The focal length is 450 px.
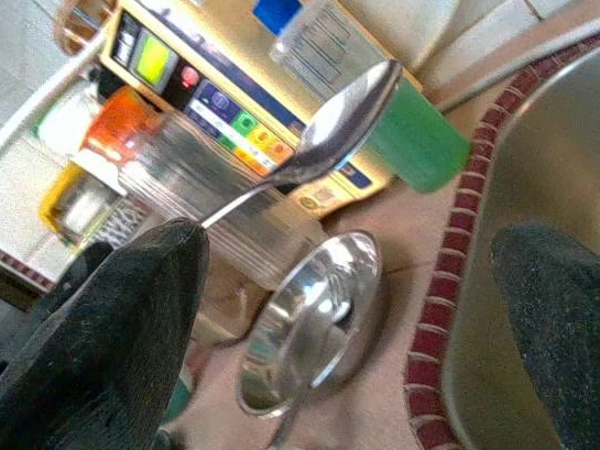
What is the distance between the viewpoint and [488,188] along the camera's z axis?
1.079 feet

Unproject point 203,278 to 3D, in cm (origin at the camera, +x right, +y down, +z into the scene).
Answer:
(-2.2, 1.2, 10.0)

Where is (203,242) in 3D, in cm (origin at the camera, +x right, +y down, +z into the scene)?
(-2.2, 0.4, 9.9)

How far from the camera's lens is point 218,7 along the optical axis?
0.34 meters

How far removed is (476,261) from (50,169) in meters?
0.80

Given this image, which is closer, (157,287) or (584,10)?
(157,287)

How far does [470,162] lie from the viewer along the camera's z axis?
13.56 inches

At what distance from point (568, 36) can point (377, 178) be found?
18.2 cm

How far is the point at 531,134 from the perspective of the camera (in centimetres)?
35.0

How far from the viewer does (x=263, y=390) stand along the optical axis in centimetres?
34.1

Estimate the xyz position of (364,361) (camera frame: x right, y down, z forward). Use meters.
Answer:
(0.042, 0.088, 0.287)

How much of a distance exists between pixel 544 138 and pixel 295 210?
235 mm

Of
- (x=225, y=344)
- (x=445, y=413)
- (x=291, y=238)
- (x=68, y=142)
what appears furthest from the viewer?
(x=68, y=142)

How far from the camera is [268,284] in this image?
47.1cm

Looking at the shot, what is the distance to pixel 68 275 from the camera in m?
0.23

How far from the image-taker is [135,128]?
398 millimetres

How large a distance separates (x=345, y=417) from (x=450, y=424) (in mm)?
69

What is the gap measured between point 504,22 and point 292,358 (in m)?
0.37

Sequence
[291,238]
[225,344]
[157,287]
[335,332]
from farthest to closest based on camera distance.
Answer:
[225,344] > [291,238] > [335,332] > [157,287]

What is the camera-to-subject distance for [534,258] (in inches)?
3.24

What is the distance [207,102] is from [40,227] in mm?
575

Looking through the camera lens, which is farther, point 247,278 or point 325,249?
point 247,278

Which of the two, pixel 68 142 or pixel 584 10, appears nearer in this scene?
pixel 584 10
